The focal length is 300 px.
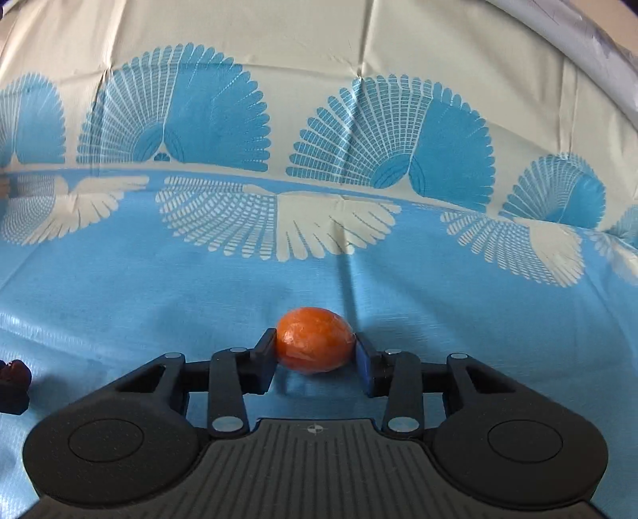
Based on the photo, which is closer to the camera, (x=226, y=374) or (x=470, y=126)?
(x=226, y=374)

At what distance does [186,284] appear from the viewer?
19.0 centimetres

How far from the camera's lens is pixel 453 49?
25.4cm

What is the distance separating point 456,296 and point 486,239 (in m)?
0.116

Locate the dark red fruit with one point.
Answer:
(16, 368)

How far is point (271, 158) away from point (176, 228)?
0.134 m

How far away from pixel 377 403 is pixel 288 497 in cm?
10.9

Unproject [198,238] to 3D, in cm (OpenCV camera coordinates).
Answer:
(-9.8, -2.4, 23.3)

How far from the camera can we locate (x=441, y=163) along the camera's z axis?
320 millimetres

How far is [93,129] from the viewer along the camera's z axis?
0.881ft

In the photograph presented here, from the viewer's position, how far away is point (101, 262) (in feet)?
0.645

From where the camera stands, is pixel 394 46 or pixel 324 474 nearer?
pixel 324 474

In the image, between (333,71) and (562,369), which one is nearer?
(562,369)

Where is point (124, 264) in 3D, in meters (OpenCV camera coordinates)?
(-0.150, -0.002, 0.197)

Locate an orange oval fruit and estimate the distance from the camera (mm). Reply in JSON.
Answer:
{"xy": [315, 335], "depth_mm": 122}

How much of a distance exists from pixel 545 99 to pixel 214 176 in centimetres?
45.5

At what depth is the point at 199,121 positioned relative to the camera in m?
0.286

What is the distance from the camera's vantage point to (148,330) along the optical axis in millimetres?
155

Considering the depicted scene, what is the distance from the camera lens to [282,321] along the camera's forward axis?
0.430ft
